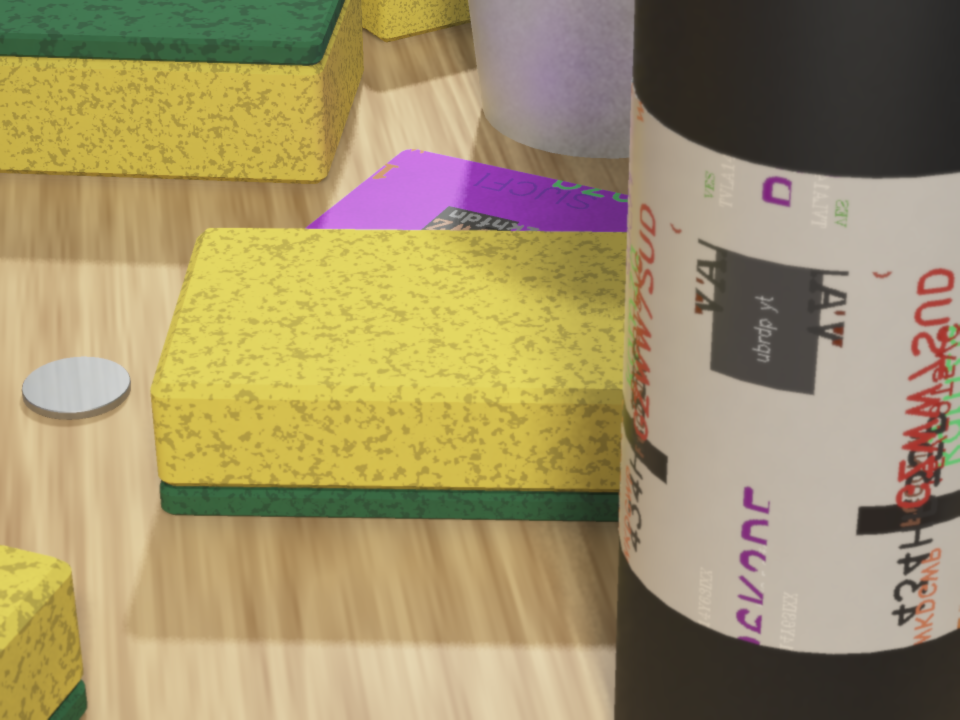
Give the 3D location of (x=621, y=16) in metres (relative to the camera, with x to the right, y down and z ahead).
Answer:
(0.033, -0.080, 0.538)

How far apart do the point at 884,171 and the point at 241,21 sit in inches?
11.02

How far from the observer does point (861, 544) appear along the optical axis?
318mm

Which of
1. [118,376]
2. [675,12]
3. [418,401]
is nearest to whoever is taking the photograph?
[675,12]

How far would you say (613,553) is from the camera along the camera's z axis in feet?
1.371

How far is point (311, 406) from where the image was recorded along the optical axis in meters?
0.415

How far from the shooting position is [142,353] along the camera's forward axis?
1.579 ft

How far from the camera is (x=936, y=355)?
0.304m

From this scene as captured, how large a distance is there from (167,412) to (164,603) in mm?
35

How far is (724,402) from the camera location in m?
0.313

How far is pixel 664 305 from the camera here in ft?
1.035

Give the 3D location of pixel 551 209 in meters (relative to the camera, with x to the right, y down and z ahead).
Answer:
(0.017, -0.035, 0.536)

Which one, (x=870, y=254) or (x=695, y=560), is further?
(x=695, y=560)

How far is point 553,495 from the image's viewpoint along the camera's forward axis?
0.424 meters

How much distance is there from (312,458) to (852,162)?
159mm

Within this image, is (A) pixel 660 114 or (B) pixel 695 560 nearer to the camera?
(A) pixel 660 114

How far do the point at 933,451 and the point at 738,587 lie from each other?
35 millimetres
